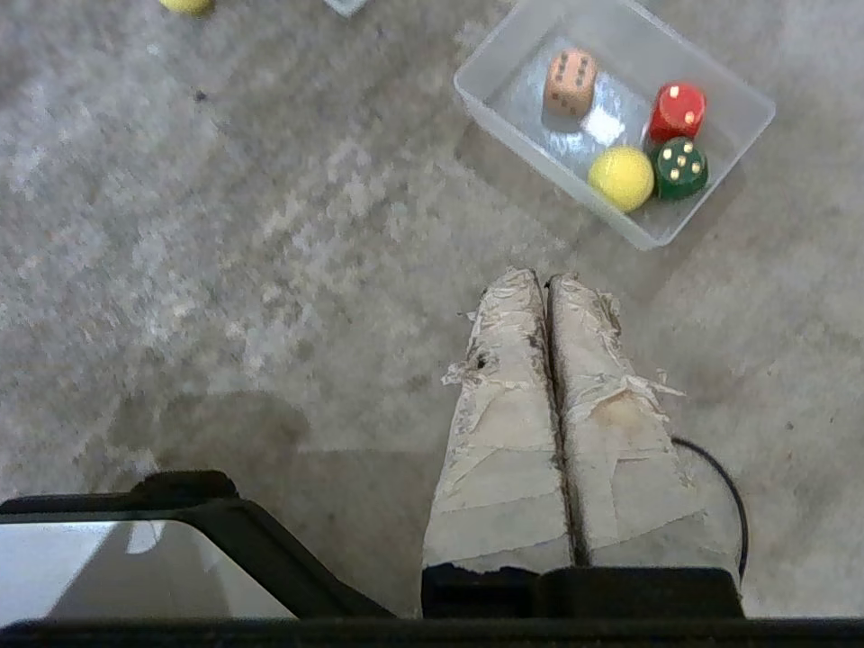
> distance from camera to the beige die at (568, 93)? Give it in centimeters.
58.5 cm
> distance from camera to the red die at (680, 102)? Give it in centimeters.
57.0 cm
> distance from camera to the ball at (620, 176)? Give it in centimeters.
55.9 cm
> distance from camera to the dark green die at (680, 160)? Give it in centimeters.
56.0 cm
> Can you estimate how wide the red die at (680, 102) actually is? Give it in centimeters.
5.0 cm
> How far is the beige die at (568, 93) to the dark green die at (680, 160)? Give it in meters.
0.133 m
